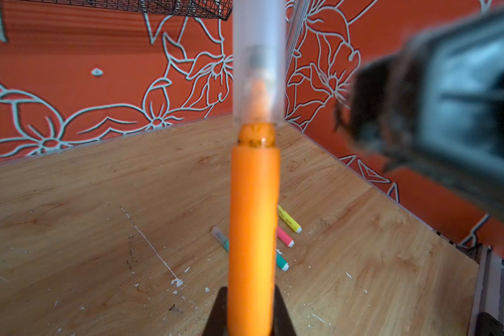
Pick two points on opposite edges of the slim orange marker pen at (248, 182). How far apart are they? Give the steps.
Physical size ≈ 1.4 cm
Edges: (230, 182), (278, 183)
Apparent size = √((278 − 230)² + (183 − 182)²) = 48 px
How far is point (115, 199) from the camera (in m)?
0.398
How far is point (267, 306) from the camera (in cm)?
6.6
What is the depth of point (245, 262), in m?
0.062
